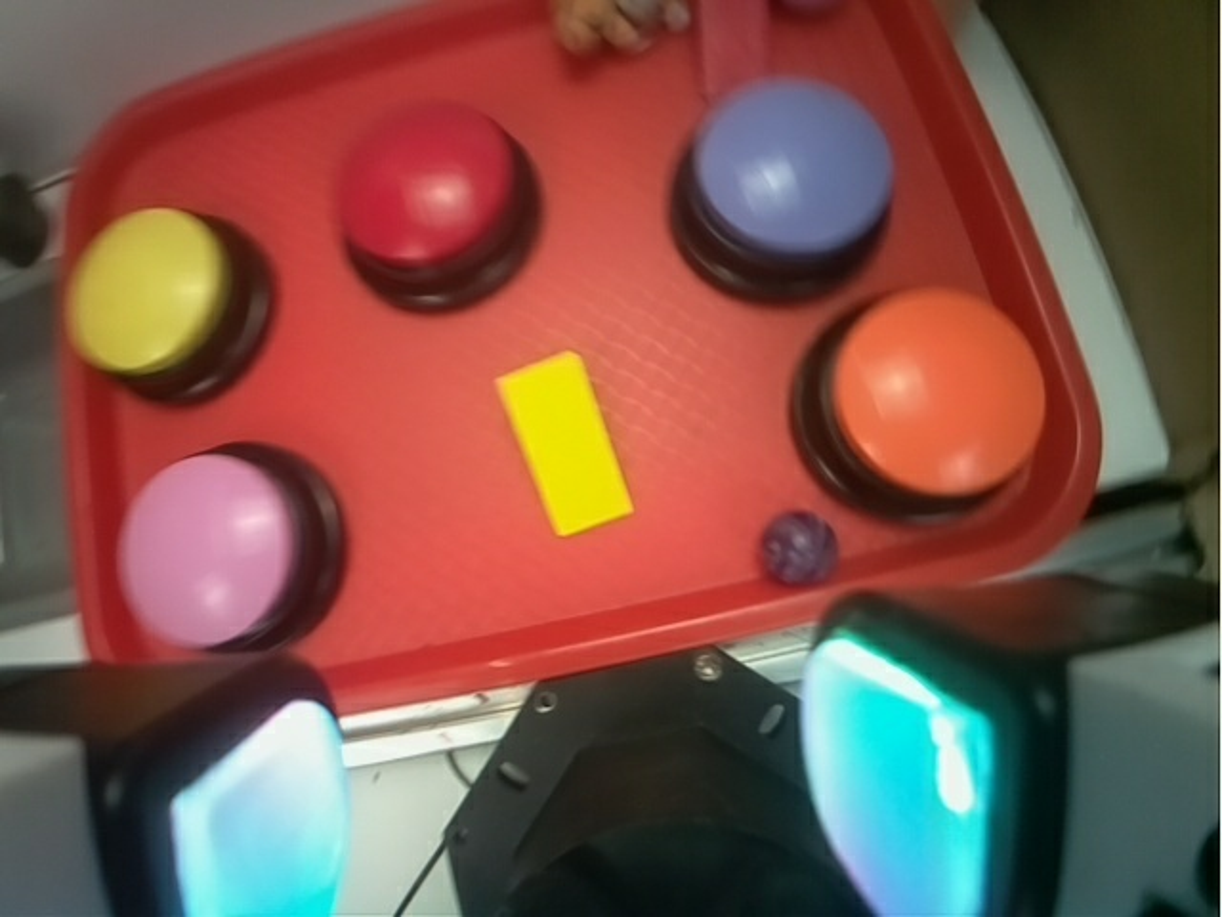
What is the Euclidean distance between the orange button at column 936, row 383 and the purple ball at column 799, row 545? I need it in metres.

0.070 metres.

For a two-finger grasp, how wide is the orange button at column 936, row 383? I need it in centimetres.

7.2 centimetres.

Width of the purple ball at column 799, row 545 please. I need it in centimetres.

2.6 centimetres.

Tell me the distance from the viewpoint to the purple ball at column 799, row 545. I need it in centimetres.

21.4 centimetres.

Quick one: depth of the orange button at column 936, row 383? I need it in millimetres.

205 millimetres.

